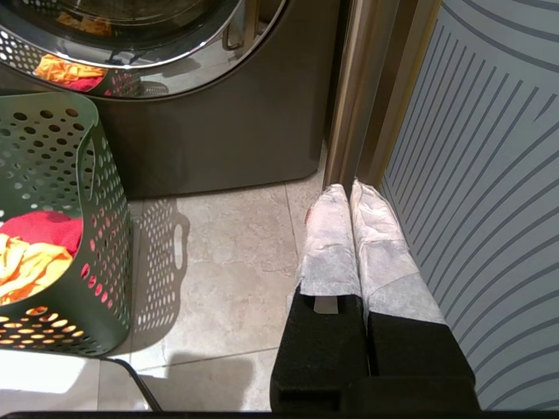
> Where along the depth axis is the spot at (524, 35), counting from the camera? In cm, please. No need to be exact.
18 centimeters
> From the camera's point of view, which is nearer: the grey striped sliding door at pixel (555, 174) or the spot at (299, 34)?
The grey striped sliding door at pixel (555, 174)
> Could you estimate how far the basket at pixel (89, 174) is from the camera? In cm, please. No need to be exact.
59 centimeters
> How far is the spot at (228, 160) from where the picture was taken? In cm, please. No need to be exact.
84 centimeters
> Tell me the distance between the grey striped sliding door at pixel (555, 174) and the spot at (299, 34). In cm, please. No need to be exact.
55 centimeters
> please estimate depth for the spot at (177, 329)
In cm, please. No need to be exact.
75 centimeters
